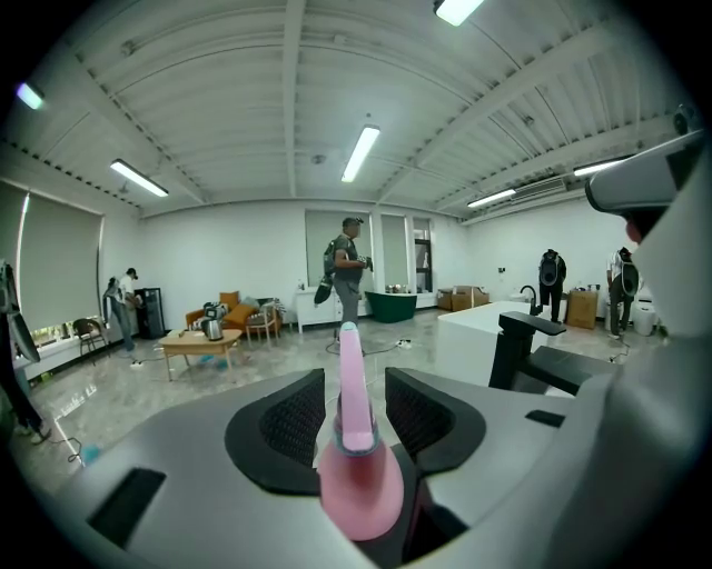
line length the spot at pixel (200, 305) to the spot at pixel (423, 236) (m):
5.72
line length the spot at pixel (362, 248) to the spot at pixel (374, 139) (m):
2.56
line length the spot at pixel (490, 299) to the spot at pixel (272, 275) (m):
5.76
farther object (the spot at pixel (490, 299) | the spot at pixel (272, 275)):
spot at pixel (490, 299)
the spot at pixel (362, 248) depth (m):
3.96
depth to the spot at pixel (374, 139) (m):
1.52
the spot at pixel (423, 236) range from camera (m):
4.51
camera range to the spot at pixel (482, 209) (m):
3.89
